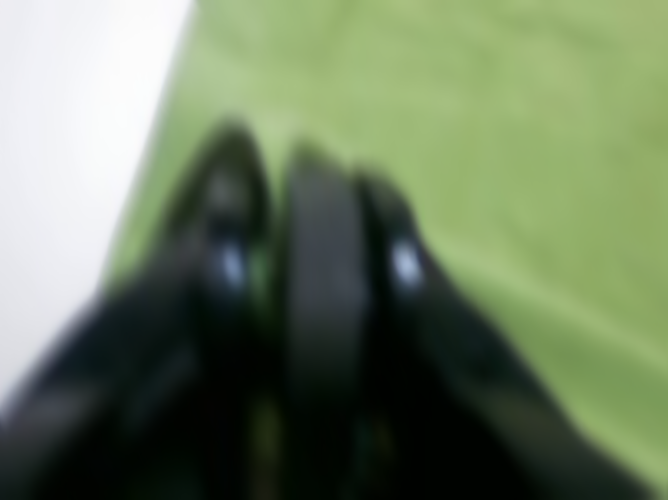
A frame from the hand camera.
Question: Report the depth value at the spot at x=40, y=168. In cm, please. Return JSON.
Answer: {"result_cm": 19.5}

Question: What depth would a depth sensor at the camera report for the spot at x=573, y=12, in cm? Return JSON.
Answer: {"result_cm": 24.2}

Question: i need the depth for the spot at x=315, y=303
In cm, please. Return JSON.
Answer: {"result_cm": 9.9}

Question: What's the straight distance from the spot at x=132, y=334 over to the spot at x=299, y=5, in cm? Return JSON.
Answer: {"result_cm": 15.1}

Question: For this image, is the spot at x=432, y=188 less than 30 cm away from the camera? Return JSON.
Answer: {"result": true}

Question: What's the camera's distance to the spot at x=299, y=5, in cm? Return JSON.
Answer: {"result_cm": 22.3}

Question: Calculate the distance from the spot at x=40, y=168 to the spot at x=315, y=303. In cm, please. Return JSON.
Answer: {"result_cm": 11.8}

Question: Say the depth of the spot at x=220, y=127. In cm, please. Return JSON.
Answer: {"result_cm": 20.7}

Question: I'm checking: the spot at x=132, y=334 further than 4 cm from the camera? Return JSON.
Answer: {"result": true}

